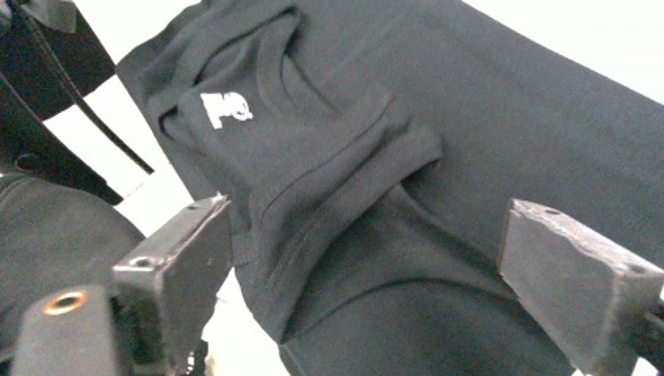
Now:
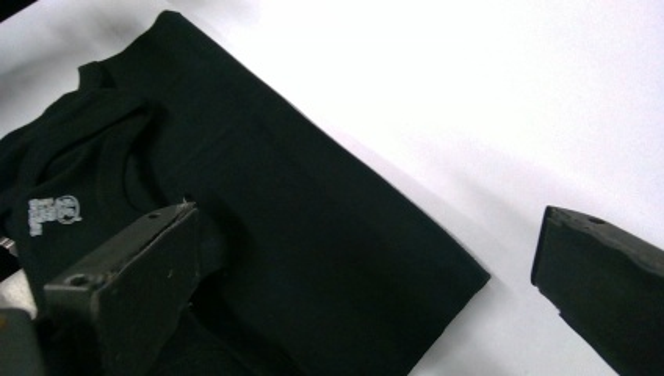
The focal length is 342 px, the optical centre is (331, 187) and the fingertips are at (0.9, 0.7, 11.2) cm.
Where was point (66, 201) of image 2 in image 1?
[234, 97]
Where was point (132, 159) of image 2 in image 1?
[287, 60]
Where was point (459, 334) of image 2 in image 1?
out of view
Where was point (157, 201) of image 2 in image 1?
[325, 103]
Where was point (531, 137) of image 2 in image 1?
out of view
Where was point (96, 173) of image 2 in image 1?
[255, 72]
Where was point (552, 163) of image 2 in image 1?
out of view
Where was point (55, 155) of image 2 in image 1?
[214, 52]
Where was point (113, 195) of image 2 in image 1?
[276, 94]
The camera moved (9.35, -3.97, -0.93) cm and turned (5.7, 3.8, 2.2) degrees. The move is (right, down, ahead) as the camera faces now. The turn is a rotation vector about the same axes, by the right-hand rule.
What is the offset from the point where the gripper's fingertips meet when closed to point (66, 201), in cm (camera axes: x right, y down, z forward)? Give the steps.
In image 1: (234, 97)
Lens distortion: small
Without the rotation = (234, 97) rotated by (-5.7, -3.8, -2.2) degrees = (208, 135)
Disparity in x = 208 - 66 = 142 px
Pixels from centre = 208 - 331 = -123 px
Depth = (focal length × move right - pixels from centre × move ahead) / disparity = (342 × 9.35 - (-123) × (-0.93)) / 142 = (3197.7 - 114.39) / 142 = 3083.31 / 142 = 21.7 cm
Right of the camera ≈ -17.0 cm
Down from the camera ≈ 0.9 cm
From the fingertips = (right, down, depth) - fingertips = (-17.0, 0.9, 21.7) - (0.9, 0.7, 11.2) = (-17.9, 0.2, 10.5) cm
If I closed now, would that point be between the fingertips? no
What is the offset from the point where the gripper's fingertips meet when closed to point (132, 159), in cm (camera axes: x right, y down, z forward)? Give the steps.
In image 1: (287, 60)
Lens distortion: small
Without the rotation = (287, 60) rotated by (-5.7, -3.8, -2.2) degrees = (261, 98)
Disparity in x = 261 - 132 = 129 px
Pixels from centre = 261 - 331 = -70 px
Depth = (focal length × move right - pixels from centre × move ahead) / disparity = (342 × 9.35 - (-70) × (-0.93)) / 129 = (3197.7 - 65.1) / 129 = 3132.6 / 129 = 24.3 cm
Right of the camera ≈ -14.3 cm
Down from the camera ≈ -2.1 cm
From the fingertips = (right, down, depth) - fingertips = (-14.3, -2.1, 24.3) - (0.9, 0.7, 11.2) = (-15.2, -2.8, 13.1) cm
If I closed now, would that point be between the fingertips? no
